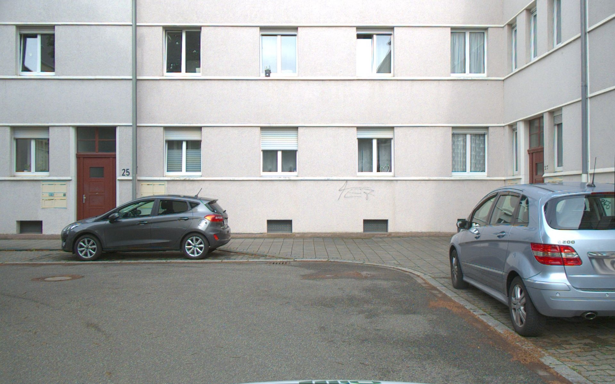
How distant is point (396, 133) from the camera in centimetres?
1633

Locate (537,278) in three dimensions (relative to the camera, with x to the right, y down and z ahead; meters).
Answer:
(2.28, 0.86, 5.24)

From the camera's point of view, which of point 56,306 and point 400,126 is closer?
point 56,306

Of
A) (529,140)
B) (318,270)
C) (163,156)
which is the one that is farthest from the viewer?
(163,156)

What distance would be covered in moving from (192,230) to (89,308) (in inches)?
208

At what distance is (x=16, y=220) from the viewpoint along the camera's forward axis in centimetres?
1598

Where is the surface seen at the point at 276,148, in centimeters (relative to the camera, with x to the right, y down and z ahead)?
(-114, -124, 1641)

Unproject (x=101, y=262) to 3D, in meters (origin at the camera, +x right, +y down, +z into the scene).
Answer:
(-4.82, 1.60, 11.84)

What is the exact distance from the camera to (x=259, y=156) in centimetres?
1625

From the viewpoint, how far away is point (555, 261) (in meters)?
5.21

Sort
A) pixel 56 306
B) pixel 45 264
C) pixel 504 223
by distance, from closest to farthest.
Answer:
pixel 504 223
pixel 56 306
pixel 45 264

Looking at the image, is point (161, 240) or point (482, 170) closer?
point (161, 240)

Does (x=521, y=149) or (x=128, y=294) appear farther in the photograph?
(x=521, y=149)

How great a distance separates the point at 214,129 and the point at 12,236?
6.96 m

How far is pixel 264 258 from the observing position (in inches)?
481

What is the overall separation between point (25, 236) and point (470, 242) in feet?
45.9

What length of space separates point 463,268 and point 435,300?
932 mm

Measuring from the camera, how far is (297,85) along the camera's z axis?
53.3ft

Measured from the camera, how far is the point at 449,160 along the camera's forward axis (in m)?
16.4

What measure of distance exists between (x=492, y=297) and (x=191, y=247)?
7.23 meters

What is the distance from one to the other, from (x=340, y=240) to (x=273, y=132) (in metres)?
3.94

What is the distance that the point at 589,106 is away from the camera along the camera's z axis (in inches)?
454

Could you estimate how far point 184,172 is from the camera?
16.3 meters
